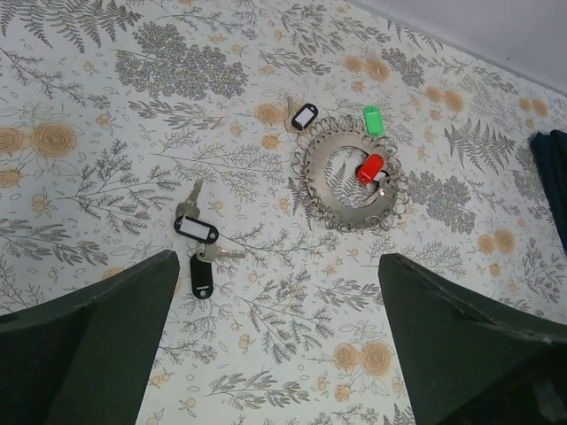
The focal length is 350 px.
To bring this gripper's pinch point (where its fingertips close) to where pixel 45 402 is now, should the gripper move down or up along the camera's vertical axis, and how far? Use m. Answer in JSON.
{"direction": "down", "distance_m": 0.019}

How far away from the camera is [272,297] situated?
0.38m

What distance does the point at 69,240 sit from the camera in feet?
1.08

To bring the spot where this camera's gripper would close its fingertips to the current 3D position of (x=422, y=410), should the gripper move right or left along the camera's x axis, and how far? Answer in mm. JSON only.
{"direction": "right", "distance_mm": 48}

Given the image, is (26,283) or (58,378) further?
(26,283)

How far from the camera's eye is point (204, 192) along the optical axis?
386mm

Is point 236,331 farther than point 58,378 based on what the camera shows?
Yes

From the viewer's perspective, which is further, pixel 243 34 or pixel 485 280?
pixel 485 280

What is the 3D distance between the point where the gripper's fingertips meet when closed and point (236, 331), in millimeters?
239

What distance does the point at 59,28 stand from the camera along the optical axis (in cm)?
37.8

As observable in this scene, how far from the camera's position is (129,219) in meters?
0.35

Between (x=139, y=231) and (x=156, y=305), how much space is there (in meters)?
0.25

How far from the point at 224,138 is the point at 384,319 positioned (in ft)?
0.96

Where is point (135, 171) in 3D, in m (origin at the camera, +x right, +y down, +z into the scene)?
(-0.160, -0.049, 0.367)

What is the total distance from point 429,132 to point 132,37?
428 mm

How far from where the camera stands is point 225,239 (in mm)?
381

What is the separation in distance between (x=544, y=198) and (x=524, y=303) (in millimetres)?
194

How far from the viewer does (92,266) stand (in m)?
0.33

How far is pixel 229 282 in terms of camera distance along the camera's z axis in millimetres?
371

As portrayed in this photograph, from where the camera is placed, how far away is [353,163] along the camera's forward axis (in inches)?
18.27

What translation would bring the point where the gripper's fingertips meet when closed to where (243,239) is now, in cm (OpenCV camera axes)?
(-4.4, 0.6, 23.8)

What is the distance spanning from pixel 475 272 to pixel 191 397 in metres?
0.41

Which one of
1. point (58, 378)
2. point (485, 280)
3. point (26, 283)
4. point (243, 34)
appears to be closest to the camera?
point (58, 378)

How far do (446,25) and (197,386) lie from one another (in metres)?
0.66

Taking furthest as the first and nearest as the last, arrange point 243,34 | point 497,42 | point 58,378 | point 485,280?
1. point 497,42
2. point 485,280
3. point 243,34
4. point 58,378

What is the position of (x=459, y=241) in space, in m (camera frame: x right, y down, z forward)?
(0.249, 0.034, 0.492)

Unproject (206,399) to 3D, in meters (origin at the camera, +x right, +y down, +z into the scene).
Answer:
(-0.078, 0.179, 0.335)
